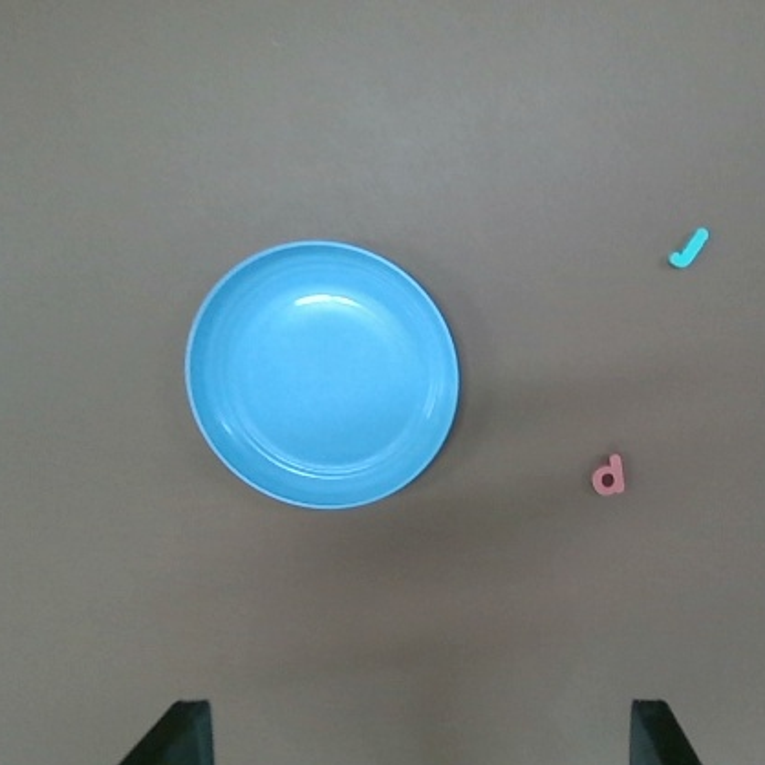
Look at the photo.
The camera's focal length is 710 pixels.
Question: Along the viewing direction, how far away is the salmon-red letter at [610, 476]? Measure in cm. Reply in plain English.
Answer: From the lens, the salmon-red letter at [610, 476] is about 56cm away.

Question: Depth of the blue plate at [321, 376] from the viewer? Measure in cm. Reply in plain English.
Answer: From the lens, the blue plate at [321, 376] is about 53cm away.

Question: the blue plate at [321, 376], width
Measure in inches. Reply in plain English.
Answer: The real-world width of the blue plate at [321, 376] is close to 8in.

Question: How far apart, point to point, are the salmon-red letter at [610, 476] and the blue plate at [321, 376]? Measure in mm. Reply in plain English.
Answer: From the salmon-red letter at [610, 476] to the blue plate at [321, 376] it is 238mm.

